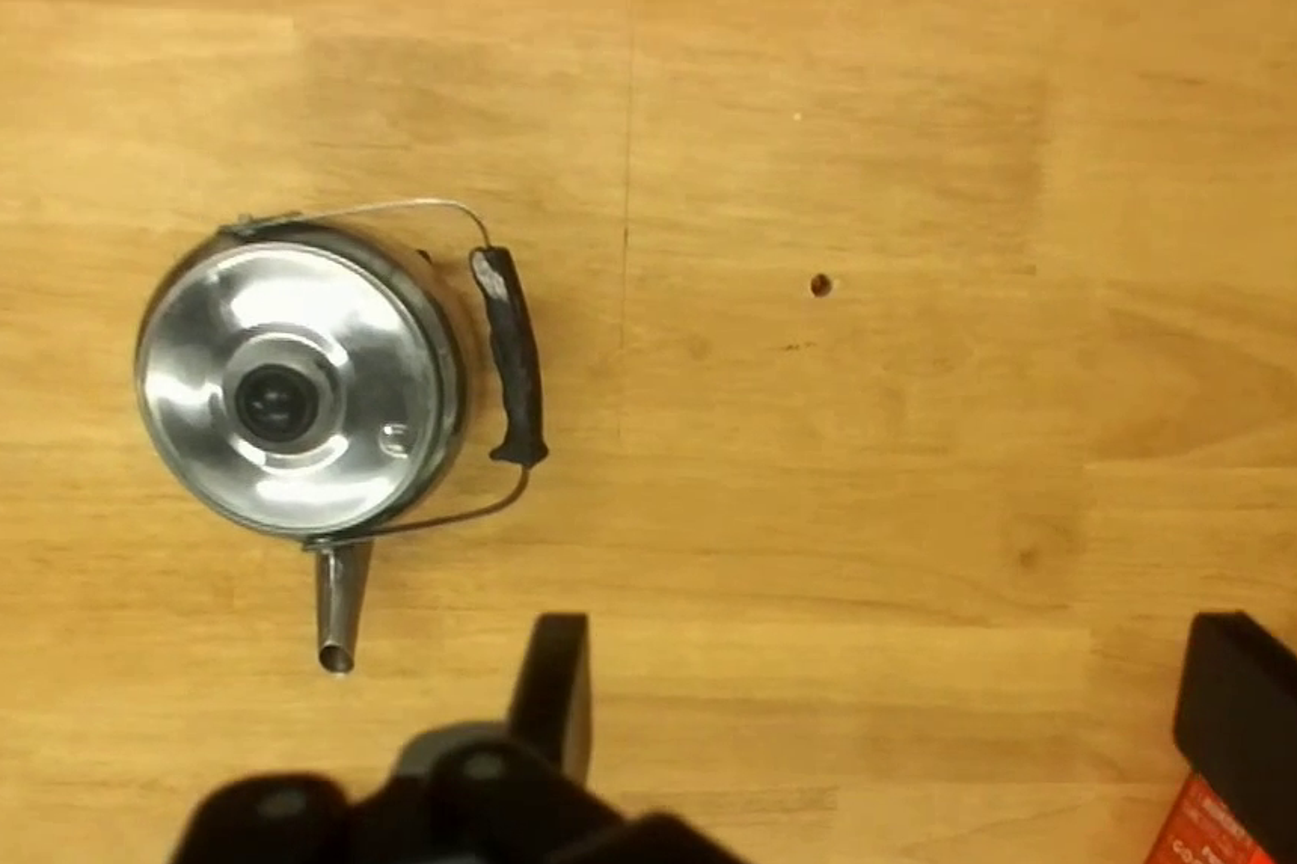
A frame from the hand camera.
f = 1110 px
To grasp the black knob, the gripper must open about 26 mm.
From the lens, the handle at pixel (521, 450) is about 388 mm away.
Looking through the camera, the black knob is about 344 mm away.
